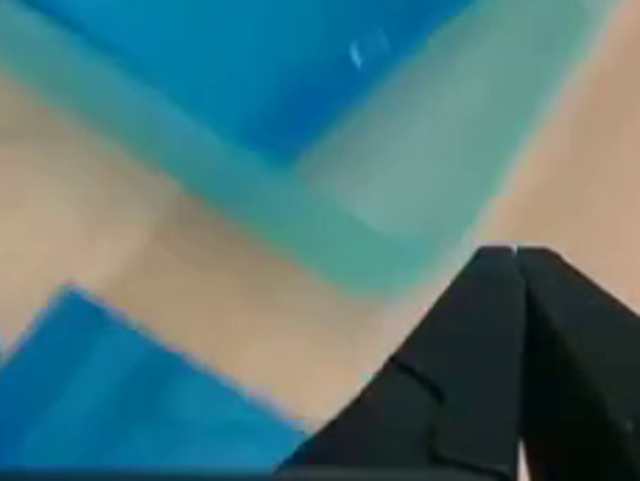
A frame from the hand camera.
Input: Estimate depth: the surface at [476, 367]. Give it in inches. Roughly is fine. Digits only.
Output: 3
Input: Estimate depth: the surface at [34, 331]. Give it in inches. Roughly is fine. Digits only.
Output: 11
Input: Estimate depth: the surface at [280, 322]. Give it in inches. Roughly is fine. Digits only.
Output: 11
